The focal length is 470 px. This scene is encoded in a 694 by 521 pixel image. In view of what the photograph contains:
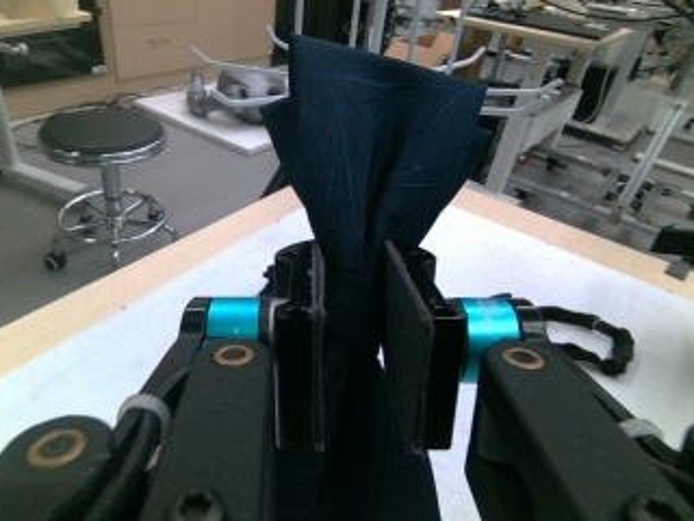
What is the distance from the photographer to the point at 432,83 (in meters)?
0.101

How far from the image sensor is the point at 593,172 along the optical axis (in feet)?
8.699

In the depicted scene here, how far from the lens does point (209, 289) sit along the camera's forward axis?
417 millimetres

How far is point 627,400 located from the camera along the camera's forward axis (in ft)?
1.275

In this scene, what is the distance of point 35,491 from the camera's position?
1.82 inches

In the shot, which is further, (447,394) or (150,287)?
(150,287)

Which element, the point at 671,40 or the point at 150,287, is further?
the point at 671,40

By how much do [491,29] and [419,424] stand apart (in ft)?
6.518

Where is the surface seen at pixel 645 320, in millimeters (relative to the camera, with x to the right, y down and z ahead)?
(287, 58, 480)

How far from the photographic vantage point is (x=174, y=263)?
0.473 m

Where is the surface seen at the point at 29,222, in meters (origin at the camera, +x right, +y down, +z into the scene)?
(-1.084, -0.130, 1.511)

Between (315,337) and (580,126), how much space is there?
346.6 centimetres

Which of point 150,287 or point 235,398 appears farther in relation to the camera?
point 150,287

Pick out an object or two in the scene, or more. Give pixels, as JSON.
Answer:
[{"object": "navy bow tie", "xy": [378, 140]}]

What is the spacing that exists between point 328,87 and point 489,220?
53.6cm

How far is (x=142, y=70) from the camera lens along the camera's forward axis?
261.9cm

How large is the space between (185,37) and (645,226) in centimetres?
258.6

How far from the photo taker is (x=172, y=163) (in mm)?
2032
